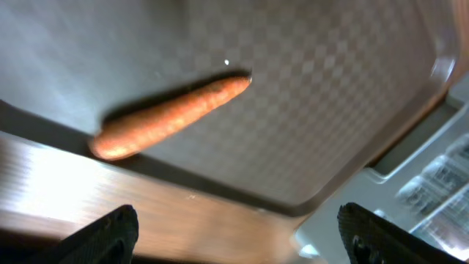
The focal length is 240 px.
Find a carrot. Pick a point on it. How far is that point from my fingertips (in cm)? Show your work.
Where the fingertips would meet: pixel (233, 216), depth ≈ 9.5 cm
Carrot: pixel (143, 127), depth ≈ 17.6 cm
Forward = object depth − fingertip depth = 17.6 − 9.5 = 8.1 cm
Right of the fingertips ≈ -6.7 cm
Down from the fingertips ≈ -3.7 cm
Total distance = √(forward² + right² + down²) = √(8.1² + (-6.7)² + (-3.7)²) = 11.1 cm
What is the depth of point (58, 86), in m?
0.16
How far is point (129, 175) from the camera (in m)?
0.23
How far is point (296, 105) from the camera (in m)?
0.25
